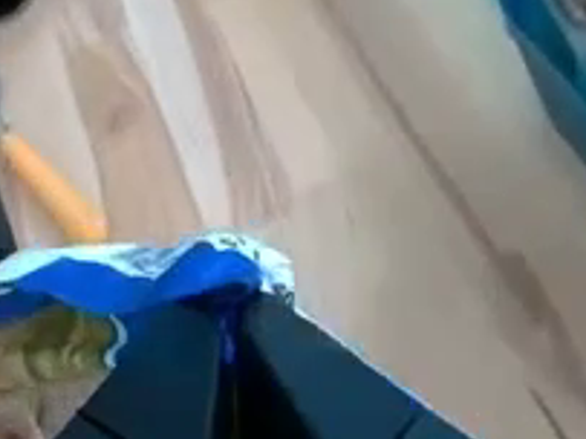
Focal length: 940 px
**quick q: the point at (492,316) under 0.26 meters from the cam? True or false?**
false

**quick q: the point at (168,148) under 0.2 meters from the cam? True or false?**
false

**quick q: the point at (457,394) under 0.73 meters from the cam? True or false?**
true

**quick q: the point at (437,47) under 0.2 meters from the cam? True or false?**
false

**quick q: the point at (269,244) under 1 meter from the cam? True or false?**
true

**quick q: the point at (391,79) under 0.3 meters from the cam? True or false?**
false

